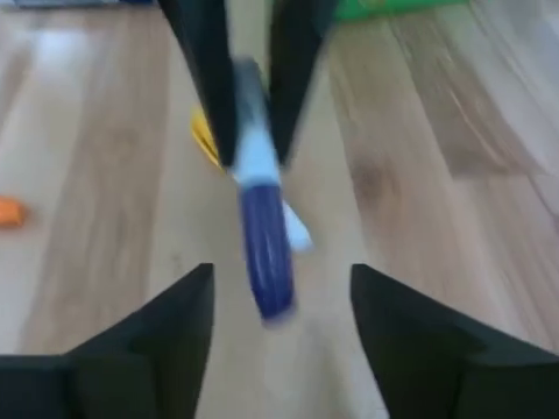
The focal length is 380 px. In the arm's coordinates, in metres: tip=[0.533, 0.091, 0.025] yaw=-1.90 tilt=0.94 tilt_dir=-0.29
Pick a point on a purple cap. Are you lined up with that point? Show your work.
Purple cap: pixel (267, 250)
Spot straight below the gripper: (282, 275)
Error right in the image ≈ -0.004 m
Error up in the image ≈ 0.000 m
Image right, in the arm's axes = (cos(yaw), sin(yaw)) = (cos(-1.90), sin(-1.90)) = (-0.323, -0.946)
Image up, in the arm's axes = (-sin(yaw), cos(yaw)) = (0.946, -0.323)
Move = error right × image right + error up × image up = -0.004 × (-0.323, -0.946) + 0.000 × (0.946, -0.323) = (0.001, 0.004) m
New position = tip + move = (0.533, 0.091) + (0.001, 0.004) = (0.534, 0.095) m
Distance to move = √(0.001² + 0.004²) = 0.004 m
Lined up (within 0.02 m)? 0.004 < 0.02, so yes
